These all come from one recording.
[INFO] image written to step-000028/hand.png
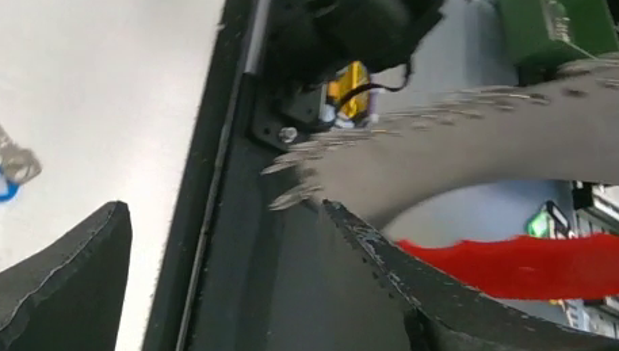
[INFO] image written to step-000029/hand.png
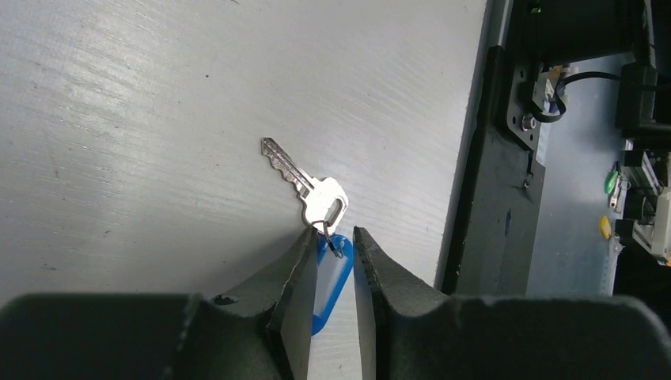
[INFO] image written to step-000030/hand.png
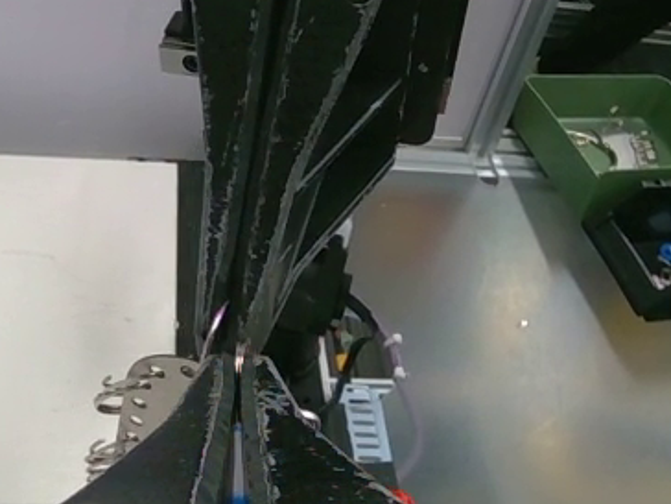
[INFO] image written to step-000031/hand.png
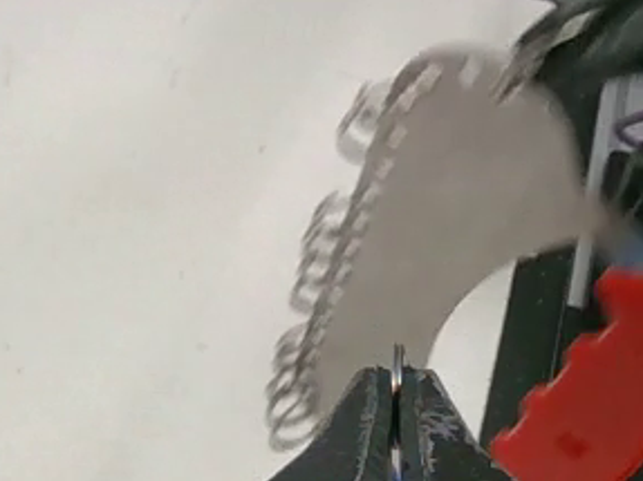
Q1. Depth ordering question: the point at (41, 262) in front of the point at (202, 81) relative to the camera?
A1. Yes

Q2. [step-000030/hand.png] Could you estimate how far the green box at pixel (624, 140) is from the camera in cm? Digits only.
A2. 97.2

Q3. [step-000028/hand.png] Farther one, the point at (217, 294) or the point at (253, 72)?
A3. point at (253, 72)

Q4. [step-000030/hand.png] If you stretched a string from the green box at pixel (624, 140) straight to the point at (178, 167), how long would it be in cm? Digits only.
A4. 52.3

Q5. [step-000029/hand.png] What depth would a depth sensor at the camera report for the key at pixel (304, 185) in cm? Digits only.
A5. 14.6

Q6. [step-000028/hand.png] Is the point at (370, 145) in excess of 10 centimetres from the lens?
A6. Yes

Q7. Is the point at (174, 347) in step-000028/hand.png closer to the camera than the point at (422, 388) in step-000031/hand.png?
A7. No

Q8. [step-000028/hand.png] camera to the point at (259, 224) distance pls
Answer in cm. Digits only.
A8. 47.5

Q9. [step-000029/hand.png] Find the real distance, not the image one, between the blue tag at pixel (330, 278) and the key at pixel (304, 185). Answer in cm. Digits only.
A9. 4.7

